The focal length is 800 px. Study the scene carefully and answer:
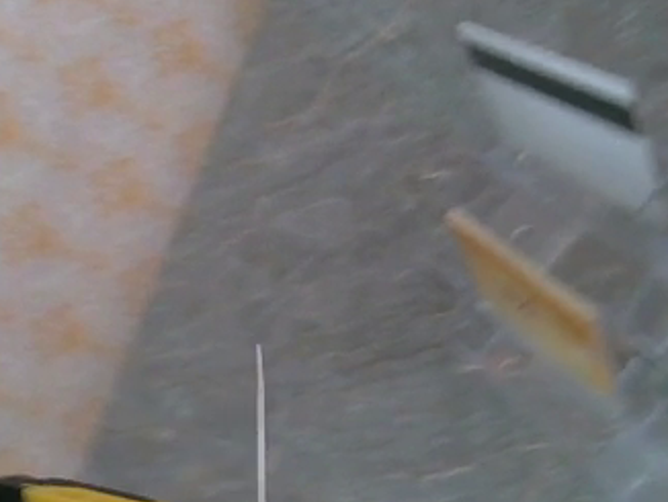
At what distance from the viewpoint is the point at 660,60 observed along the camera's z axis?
37.2 centimetres

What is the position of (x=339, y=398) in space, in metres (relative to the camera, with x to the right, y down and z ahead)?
(0.002, 0.082, 0.439)

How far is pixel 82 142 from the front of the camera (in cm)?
70.8

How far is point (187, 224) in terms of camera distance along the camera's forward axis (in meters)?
0.663

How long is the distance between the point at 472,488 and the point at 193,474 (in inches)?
8.98

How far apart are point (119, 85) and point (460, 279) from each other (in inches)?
17.32

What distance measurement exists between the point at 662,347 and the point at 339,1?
395 millimetres

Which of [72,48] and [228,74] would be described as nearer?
[72,48]

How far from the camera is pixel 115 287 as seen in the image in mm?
732

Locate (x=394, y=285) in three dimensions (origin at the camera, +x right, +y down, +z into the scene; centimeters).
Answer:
(3.2, 2.0, 44.3)

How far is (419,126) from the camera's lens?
48.3cm

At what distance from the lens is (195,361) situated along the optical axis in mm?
569

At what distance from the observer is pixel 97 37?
0.710 metres

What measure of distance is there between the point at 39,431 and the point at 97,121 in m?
0.283

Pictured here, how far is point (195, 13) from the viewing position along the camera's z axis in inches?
30.05

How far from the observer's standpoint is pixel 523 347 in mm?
362

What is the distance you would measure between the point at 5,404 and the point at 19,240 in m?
0.145

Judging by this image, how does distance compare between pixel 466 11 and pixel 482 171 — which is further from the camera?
pixel 466 11

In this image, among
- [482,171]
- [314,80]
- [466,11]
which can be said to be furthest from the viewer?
[314,80]

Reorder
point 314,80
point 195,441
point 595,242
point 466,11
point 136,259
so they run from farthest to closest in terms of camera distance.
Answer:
1. point 136,259
2. point 314,80
3. point 195,441
4. point 466,11
5. point 595,242

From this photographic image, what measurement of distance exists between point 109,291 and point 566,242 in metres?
0.478

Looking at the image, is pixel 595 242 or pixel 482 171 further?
pixel 482 171

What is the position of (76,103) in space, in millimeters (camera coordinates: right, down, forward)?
(-226, -129, 702)
